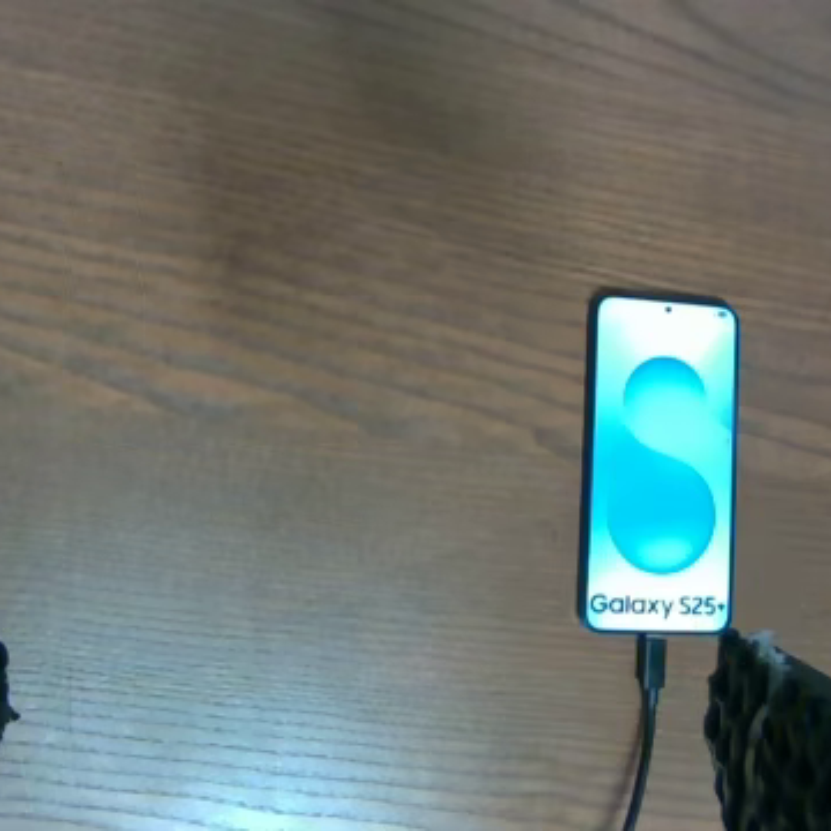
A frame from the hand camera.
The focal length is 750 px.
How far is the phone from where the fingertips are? approx. 0.291 metres
